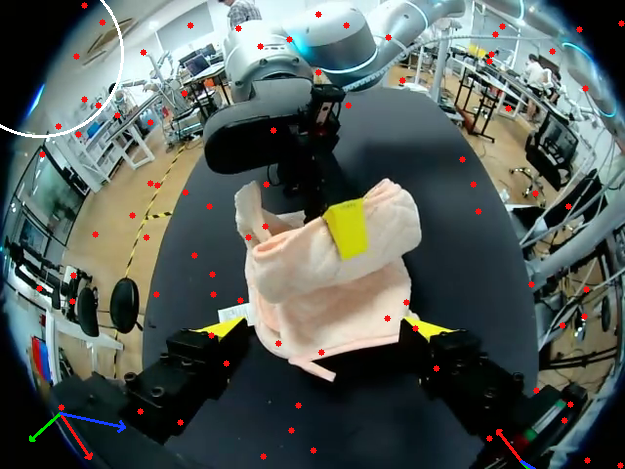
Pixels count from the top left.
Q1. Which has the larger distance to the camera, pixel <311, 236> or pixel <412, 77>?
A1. Pixel <412, 77> lies farther out.

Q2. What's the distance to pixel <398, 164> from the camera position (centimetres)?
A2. Somewhere near 34.5 cm.

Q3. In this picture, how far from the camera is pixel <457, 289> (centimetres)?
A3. Somewhere near 23.3 cm.

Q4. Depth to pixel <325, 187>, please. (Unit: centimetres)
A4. Pixel <325, 187> sits about 13.9 cm away.

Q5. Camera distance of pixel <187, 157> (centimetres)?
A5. It's 161.6 cm away.

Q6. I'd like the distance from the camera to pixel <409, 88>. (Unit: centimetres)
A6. Looks like 203.7 cm.

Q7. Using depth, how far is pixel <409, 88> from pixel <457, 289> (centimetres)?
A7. Approximately 297.5 cm.

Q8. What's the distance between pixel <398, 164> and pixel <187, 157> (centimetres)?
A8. The distance is about 205.6 cm.

